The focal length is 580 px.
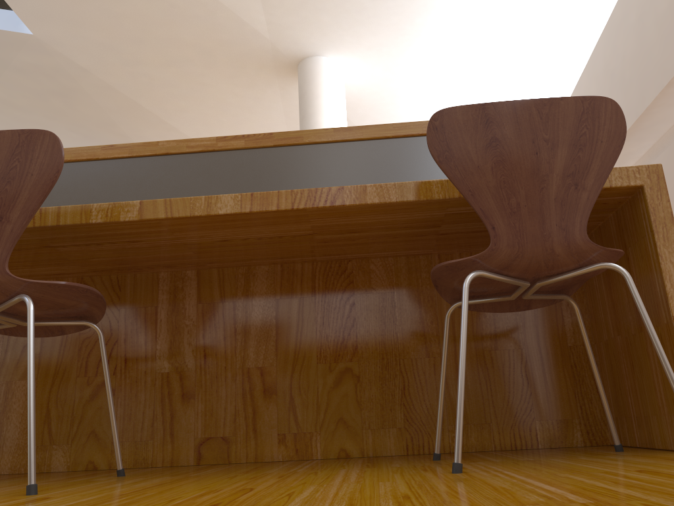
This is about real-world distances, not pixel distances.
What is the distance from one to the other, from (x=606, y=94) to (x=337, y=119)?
7.90ft

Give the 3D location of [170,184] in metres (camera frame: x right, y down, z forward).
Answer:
(-0.54, -0.22, 1.90)

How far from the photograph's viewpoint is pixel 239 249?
5.20ft

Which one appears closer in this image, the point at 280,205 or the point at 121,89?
the point at 280,205

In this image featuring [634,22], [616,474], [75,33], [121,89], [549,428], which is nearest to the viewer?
[616,474]

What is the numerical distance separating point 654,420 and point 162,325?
1.30 m

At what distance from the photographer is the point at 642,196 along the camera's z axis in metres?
1.29

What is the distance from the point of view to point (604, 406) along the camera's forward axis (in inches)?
51.8

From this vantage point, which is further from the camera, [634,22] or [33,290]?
[634,22]

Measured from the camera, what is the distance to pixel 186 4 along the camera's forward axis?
4647mm

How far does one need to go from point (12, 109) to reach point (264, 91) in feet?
11.2

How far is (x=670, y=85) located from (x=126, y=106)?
5.48m

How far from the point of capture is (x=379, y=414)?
161 centimetres

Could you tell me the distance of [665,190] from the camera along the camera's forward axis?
50.1 inches

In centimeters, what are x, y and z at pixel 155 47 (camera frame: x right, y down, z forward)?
(-165, -186, 528)

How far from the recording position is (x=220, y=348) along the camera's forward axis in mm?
1695

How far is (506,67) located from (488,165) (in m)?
4.49

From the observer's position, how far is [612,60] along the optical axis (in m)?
3.12

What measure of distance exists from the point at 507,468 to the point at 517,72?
4886 mm

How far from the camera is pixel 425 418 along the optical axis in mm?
1603

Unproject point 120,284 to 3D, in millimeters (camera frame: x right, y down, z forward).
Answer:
(-655, 95, 1769)

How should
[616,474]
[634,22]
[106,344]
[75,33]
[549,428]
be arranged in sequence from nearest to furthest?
[616,474] < [549,428] < [106,344] < [634,22] < [75,33]

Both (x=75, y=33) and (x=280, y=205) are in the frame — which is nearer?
(x=280, y=205)
